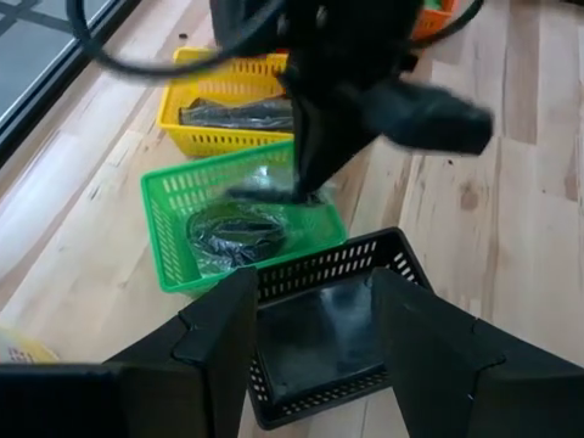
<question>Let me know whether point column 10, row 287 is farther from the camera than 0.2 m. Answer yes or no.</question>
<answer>Yes.</answer>
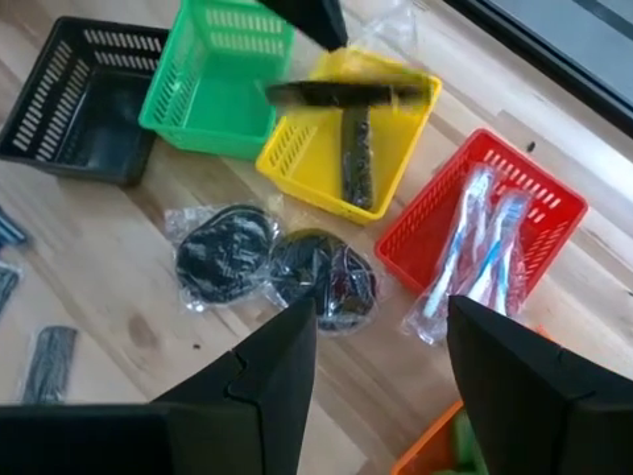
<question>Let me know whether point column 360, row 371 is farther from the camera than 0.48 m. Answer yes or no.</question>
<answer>No.</answer>
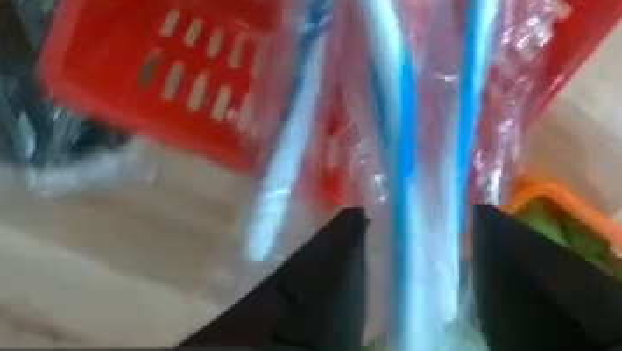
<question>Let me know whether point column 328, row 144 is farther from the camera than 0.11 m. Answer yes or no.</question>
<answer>Yes.</answer>
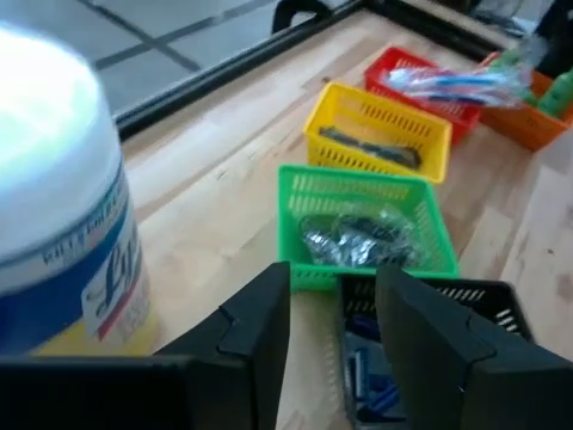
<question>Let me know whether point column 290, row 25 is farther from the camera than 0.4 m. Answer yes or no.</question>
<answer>Yes.</answer>
